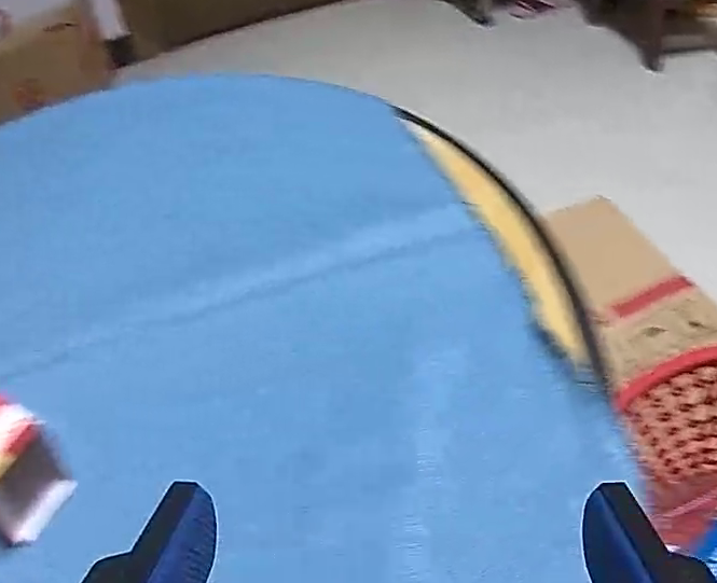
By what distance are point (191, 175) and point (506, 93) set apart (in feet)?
4.94

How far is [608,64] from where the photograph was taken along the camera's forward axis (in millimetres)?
1858

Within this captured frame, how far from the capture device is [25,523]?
0.29 meters

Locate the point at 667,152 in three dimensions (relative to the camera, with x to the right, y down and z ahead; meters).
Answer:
(0.763, -0.353, 1.488)

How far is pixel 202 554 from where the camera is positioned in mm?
107

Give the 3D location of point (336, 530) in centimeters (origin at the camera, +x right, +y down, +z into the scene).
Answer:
(-1.0, 10.3, 27.2)

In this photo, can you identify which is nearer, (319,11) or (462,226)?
(462,226)

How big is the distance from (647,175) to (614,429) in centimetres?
134.4

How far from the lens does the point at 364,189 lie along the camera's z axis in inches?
17.36

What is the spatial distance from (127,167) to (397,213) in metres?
0.26

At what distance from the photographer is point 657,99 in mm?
1666

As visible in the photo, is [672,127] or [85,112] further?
[672,127]

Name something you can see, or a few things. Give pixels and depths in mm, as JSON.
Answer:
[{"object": "blue round table", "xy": [235, 274], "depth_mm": 403}]

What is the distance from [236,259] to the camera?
0.41 meters

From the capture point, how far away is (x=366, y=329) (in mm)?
349

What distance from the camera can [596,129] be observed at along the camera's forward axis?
5.269 ft

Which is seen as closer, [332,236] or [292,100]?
[332,236]

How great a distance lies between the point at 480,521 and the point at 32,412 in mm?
265
